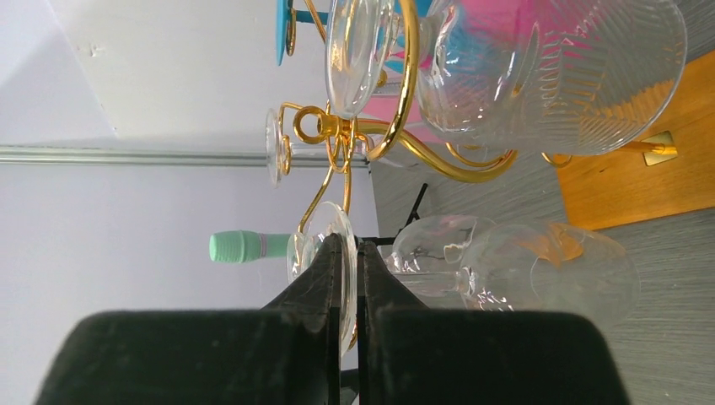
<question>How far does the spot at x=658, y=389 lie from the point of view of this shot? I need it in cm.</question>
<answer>~34.4 cm</answer>
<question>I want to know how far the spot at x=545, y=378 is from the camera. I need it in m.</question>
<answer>~0.030 m</answer>
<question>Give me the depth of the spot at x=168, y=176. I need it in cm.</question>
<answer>~87.1 cm</answer>
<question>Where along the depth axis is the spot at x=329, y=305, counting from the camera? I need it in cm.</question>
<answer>~7.9 cm</answer>
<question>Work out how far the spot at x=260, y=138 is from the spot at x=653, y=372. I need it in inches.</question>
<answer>~31.4 in</answer>
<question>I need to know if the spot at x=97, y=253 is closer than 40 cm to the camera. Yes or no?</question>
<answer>no</answer>
